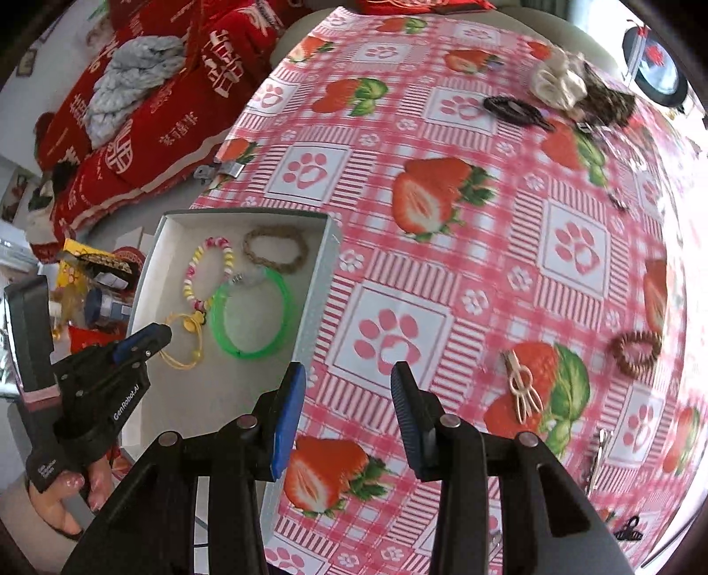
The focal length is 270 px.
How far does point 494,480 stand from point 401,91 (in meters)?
0.38

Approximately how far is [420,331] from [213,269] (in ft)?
0.64

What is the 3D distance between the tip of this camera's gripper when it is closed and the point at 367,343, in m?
0.07

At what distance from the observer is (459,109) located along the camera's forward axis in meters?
0.21

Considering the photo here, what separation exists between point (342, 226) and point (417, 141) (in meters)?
0.11

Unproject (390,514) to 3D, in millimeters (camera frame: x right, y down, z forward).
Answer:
(34, 165, 162)

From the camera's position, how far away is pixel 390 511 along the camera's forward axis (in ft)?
0.53

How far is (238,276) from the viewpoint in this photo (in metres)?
0.23

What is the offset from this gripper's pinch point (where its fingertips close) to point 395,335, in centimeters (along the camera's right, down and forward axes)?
(3.3, -1.2, 6.0)

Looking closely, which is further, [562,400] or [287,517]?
[287,517]

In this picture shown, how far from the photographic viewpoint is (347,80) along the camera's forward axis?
26.0 cm

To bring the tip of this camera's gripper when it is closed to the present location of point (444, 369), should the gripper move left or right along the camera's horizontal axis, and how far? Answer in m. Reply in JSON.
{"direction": "right", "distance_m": 0.066}

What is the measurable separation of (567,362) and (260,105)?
0.44 metres

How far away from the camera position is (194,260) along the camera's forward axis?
0.25 meters

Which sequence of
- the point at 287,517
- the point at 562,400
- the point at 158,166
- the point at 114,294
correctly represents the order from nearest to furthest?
the point at 562,400 → the point at 287,517 → the point at 114,294 → the point at 158,166

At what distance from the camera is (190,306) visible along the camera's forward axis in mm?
241

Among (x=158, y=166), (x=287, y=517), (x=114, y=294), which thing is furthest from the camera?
(x=158, y=166)

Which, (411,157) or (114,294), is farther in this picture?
(114,294)

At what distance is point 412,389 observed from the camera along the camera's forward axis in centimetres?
9.5

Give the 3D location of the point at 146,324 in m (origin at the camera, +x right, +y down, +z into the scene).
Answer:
(-0.228, 0.026, 0.248)

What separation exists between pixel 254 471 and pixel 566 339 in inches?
8.26

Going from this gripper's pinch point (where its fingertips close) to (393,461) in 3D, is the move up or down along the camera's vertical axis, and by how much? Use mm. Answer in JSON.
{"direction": "down", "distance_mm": 79}

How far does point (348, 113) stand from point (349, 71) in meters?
0.10

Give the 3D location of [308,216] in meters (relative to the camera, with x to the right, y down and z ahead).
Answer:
(-0.028, -0.063, 0.192)

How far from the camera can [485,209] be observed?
187 mm

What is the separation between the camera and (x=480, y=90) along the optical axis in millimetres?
208
